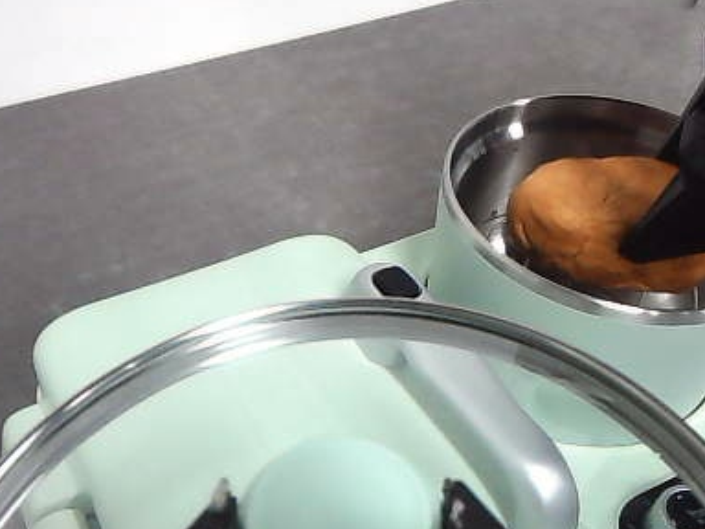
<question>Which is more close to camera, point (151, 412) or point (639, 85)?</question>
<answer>point (151, 412)</answer>
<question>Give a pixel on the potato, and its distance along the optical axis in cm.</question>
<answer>(584, 226), 38 centimetres</answer>
